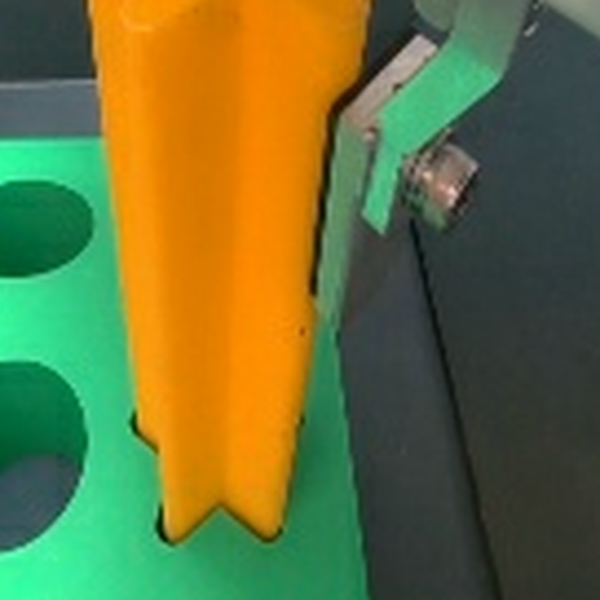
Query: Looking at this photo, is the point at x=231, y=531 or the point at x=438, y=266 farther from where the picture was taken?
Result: point at x=438, y=266
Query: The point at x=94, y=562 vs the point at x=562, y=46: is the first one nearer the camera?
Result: yes
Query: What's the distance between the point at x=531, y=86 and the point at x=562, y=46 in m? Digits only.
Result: 0.017
